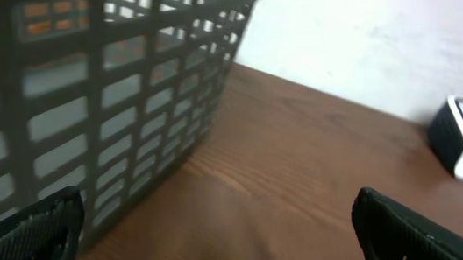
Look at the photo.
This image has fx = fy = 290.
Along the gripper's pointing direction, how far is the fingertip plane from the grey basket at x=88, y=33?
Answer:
4.2 cm
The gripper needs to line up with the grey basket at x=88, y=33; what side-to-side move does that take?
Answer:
left: 5.0 cm
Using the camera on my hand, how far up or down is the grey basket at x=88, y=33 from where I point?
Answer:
up: 4.7 cm
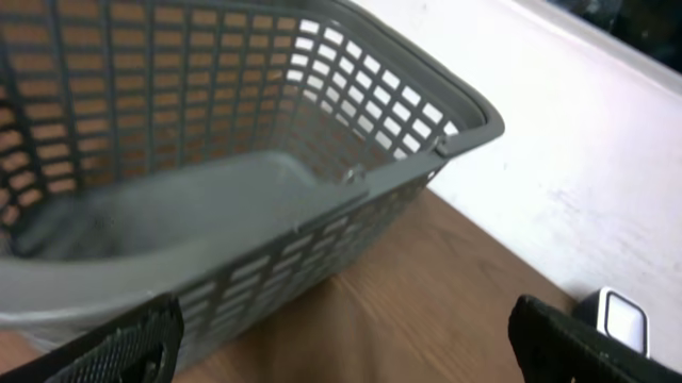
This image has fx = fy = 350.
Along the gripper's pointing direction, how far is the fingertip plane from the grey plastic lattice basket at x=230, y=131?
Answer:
39.5 cm
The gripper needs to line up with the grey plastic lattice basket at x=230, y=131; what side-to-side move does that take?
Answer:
left: 15.6 cm
